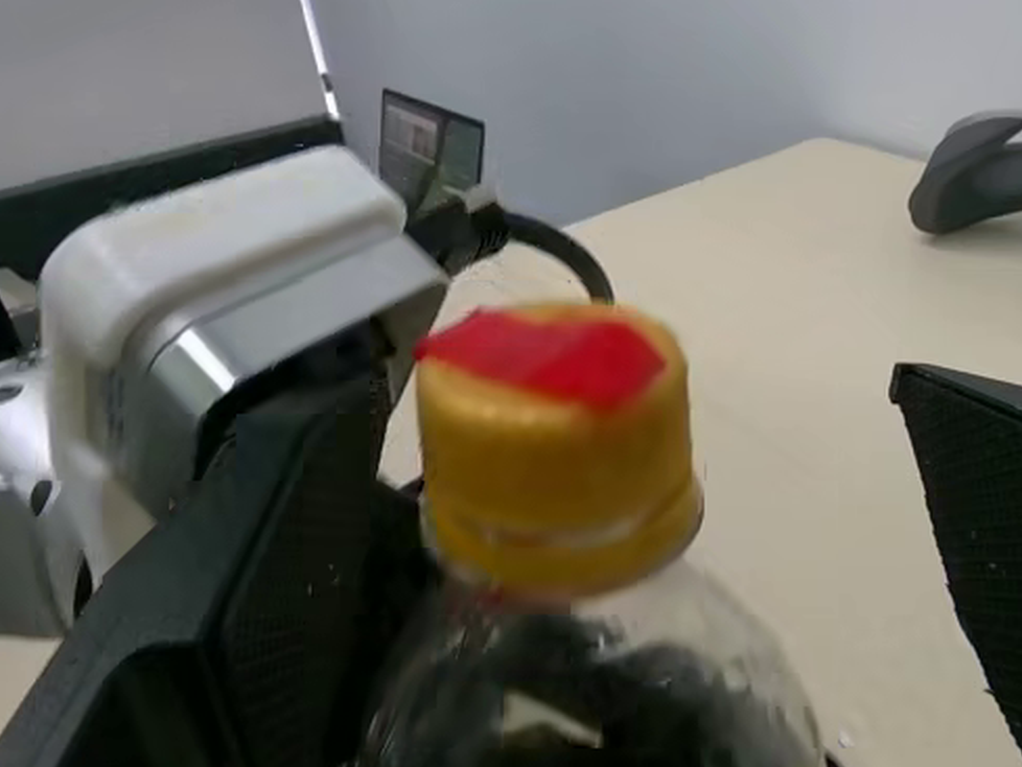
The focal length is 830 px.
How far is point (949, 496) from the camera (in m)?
0.09
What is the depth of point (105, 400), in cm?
10.8
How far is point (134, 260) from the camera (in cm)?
10.5
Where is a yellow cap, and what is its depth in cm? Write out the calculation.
Position in the image: (559, 492)
Opposite edges: (422, 458), (689, 438)
Size in the image = √((689 − 422)² + (458 − 438)²) = 268 px
Real size ≈ 2.8 cm
Distance from the camera = focal length × real size / size in the image = 830 × 2.8 / 268 = 8.7 cm
